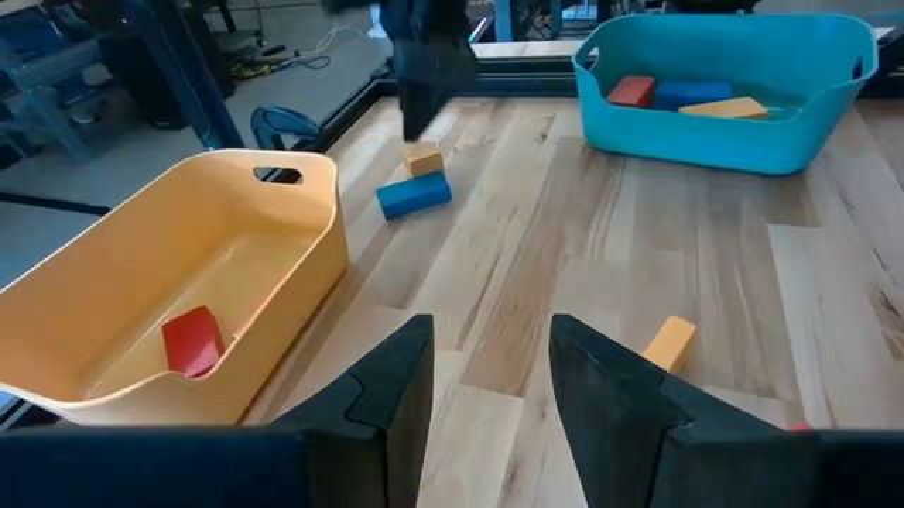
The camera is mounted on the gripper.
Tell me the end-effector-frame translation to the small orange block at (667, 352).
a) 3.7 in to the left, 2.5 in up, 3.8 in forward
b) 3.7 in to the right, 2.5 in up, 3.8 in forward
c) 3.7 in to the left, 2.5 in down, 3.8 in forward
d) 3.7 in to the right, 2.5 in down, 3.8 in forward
d
